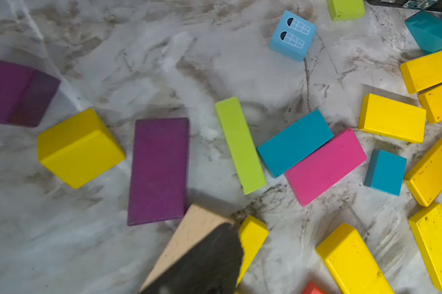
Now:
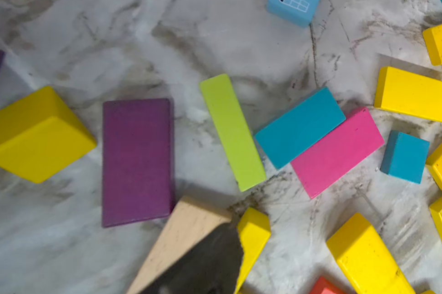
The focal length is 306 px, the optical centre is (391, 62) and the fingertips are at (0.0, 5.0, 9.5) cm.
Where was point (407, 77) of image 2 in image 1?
[386, 102]
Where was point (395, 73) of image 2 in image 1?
[376, 99]
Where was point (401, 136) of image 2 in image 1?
[381, 153]
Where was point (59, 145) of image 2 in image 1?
[98, 155]
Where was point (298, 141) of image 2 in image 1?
[293, 154]
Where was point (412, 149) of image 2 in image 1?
[391, 165]
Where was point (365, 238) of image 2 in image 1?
[350, 240]
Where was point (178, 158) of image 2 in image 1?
[191, 170]
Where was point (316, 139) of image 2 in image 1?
[309, 153]
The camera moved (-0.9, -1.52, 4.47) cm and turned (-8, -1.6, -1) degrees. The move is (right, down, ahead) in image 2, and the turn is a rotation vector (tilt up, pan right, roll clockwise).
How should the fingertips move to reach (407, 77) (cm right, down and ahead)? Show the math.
In image 1: (386, 102)
Lens distortion: small, but non-square pixels can throw off triangulation
Estimated depth ~ 23.2 cm
Right of the camera = (x - centre x) * depth / focal length = (407 - 391) * 23.2 / 306 = 1.2 cm
Down from the camera = (y - centre y) * depth / focal length = (77 - 62) * 23.2 / 306 = 1.1 cm
From the fingertips = (right, down, depth) - fingertips = (1.2, 1.1, 23.2) - (0.0, 5.0, 9.5) = (1.2, -3.9, 13.7) cm
Would the fingertips close on that exact spot? no
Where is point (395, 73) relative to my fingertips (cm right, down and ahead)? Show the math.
In image 1: (376, 99)
Lens distortion: small, but non-square pixels can throw off triangulation
Estimated depth ~ 22.9 cm
Right of the camera = (x - centre x) * depth / focal length = (395 - 391) * 22.9 / 306 = 0.3 cm
Down from the camera = (y - centre y) * depth / focal length = (73 - 62) * 22.9 / 306 = 0.8 cm
From the fingertips = (right, down, depth) - fingertips = (0.3, 0.8, 22.9) - (0.0, 5.0, 9.5) = (0.3, -4.2, 13.4) cm
Would the fingertips close on that exact spot? no
